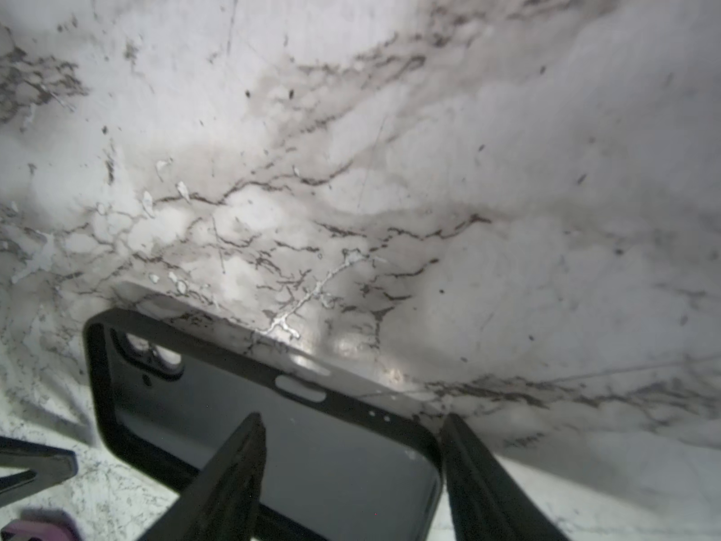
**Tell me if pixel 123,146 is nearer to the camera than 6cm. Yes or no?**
no

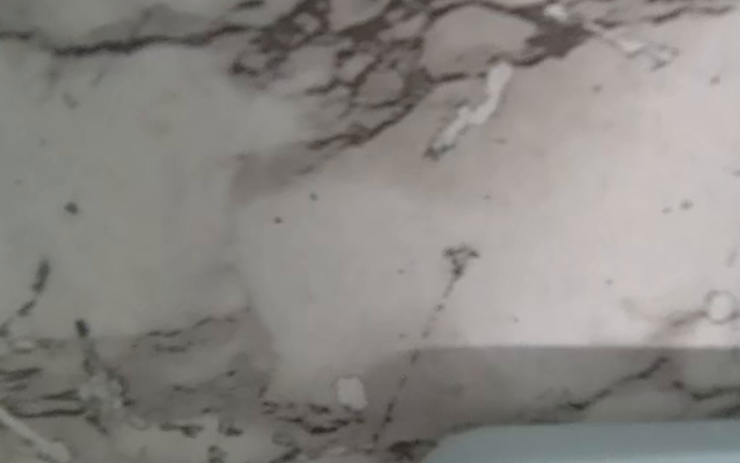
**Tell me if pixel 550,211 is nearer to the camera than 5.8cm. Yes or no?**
no

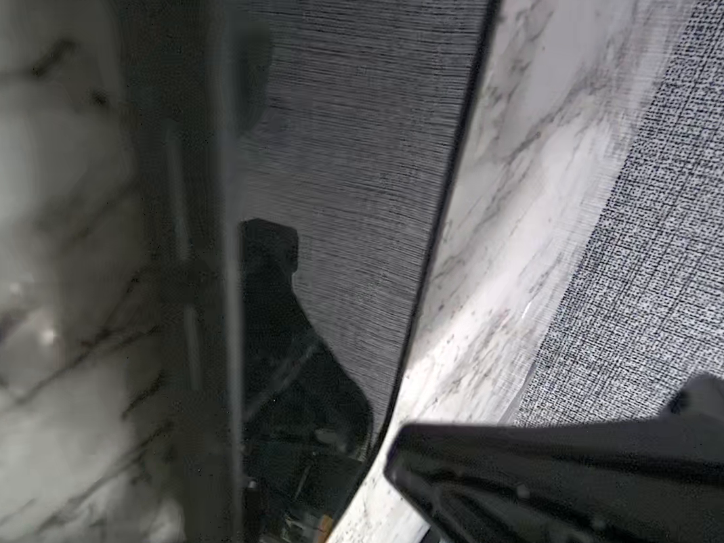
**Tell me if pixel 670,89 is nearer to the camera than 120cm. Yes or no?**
yes

